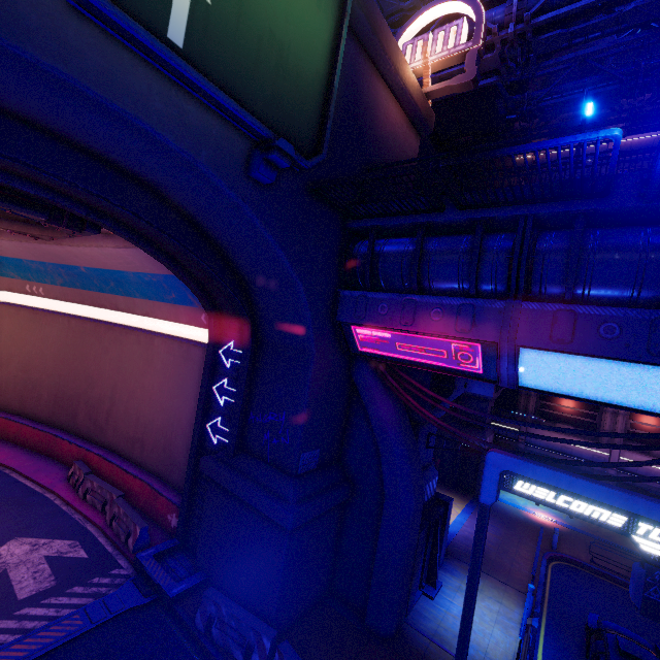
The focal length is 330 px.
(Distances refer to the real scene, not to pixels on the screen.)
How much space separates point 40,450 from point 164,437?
8.85 meters

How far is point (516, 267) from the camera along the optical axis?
748 cm

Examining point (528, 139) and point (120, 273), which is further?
point (120, 273)

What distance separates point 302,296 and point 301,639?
9.99 m

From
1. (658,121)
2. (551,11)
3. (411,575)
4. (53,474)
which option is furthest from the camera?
(53,474)

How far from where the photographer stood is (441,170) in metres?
24.8

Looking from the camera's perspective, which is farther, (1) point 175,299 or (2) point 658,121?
(1) point 175,299

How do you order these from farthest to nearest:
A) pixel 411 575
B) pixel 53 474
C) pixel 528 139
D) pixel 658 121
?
pixel 53 474
pixel 411 575
pixel 528 139
pixel 658 121

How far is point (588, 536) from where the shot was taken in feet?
61.1

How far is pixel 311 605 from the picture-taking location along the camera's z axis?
10.8 metres

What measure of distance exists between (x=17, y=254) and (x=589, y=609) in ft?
101

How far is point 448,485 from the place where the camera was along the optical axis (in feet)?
73.4

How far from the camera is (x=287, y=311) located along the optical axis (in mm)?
10125

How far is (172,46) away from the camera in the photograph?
5.15m

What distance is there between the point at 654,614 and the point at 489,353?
16.0 feet

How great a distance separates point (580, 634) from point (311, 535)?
10.6m

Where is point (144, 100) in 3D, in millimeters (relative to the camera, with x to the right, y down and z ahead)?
(-3098, -3841, 5523)

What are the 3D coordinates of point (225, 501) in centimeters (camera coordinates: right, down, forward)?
(-349, 572, 1099)

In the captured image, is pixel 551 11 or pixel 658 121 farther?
pixel 551 11

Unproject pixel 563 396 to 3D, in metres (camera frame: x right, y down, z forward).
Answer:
(5.37, 1.53, 7.59)

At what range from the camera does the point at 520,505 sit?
21219 mm

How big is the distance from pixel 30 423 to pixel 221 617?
1694 cm

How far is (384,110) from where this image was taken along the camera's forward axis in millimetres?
11336
